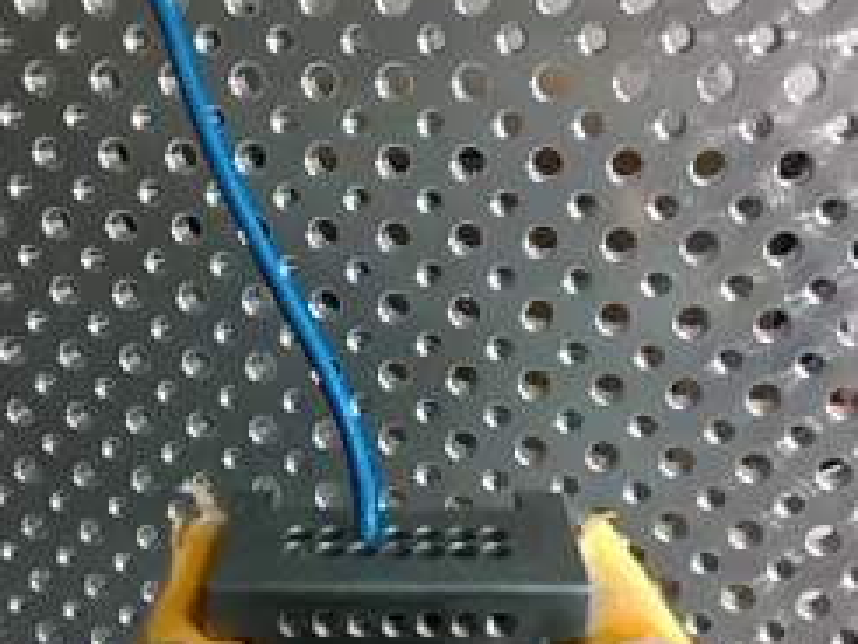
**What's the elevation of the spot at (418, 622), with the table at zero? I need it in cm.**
about 18.6 cm

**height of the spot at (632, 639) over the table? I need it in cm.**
about 18.0 cm

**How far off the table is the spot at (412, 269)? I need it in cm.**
about 0.0 cm

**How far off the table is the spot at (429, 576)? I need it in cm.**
about 18.3 cm

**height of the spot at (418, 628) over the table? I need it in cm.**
about 18.6 cm

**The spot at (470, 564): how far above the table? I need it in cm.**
about 17.9 cm

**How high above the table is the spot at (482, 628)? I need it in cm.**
about 18.4 cm

